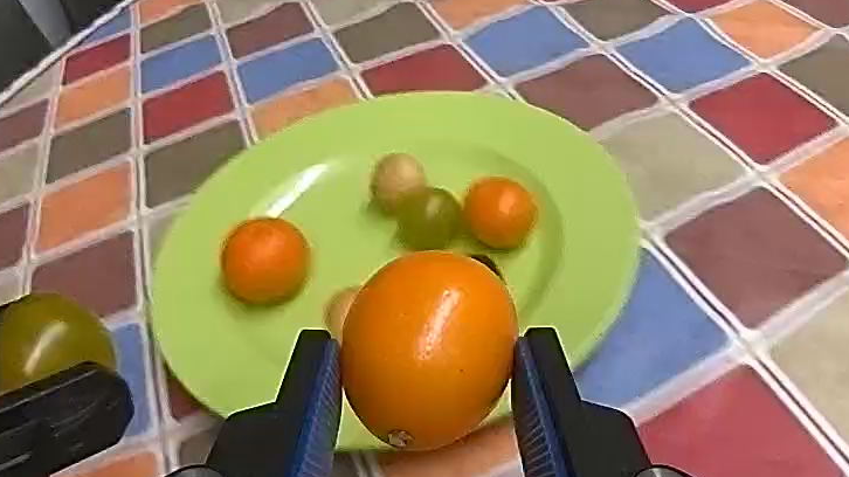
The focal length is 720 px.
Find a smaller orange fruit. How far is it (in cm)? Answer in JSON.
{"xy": [501, 213], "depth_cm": 30.7}
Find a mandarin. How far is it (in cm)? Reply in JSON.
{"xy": [267, 260], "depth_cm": 30.1}
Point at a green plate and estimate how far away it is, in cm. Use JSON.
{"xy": [568, 193], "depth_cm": 32.7}
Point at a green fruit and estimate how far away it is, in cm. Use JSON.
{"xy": [428, 216], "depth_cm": 31.9}
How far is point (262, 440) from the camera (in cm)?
8.9
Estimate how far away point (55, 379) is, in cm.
11.9
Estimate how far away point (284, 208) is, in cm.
36.5
